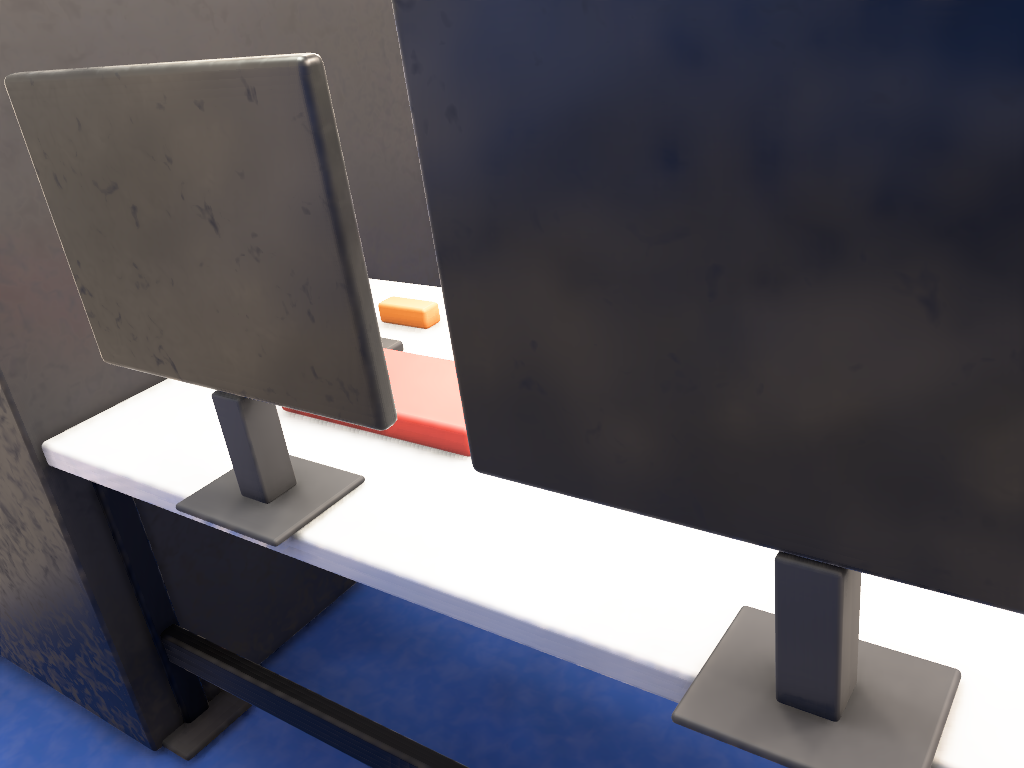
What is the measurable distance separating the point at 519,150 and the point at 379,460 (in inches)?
29.20

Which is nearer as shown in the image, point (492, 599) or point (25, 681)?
point (492, 599)

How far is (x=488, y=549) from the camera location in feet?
3.842

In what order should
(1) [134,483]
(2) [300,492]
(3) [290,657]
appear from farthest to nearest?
(3) [290,657] → (1) [134,483] → (2) [300,492]

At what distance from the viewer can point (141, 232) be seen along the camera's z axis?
120.4cm

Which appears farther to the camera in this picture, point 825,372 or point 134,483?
point 134,483

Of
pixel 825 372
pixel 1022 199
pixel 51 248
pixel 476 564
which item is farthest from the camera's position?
pixel 51 248

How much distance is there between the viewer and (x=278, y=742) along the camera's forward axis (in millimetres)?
1918

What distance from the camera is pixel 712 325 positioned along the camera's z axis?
29.09 inches

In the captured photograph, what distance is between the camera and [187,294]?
1.205 m

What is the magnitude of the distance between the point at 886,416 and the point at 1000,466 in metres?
0.082

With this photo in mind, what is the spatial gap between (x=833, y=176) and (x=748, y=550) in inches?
22.88

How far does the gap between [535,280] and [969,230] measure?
1.164ft

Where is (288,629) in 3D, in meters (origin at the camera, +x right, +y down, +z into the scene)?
(-0.528, 0.580, 2.190)

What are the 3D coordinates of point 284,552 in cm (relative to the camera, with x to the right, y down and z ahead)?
(-31.8, 23.6, 129.5)

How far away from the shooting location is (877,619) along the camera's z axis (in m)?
0.970

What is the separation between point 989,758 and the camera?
0.802 m

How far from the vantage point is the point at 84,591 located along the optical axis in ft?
5.761

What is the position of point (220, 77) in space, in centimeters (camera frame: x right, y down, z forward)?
(-31.1, -32.7, 98.9)

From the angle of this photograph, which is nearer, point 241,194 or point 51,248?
point 241,194

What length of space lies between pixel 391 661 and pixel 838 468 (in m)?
1.565

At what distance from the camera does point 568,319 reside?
821 millimetres

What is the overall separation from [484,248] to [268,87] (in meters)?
0.312
